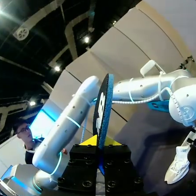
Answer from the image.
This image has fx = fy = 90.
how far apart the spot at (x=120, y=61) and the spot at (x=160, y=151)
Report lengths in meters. 1.853 m
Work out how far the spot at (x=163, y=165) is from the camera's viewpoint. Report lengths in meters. 0.304 m
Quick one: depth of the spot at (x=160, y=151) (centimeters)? 39.4 cm
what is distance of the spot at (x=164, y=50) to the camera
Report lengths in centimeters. 155.7 cm
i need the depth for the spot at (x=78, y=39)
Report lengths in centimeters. 502.2 cm
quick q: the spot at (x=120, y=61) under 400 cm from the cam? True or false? true
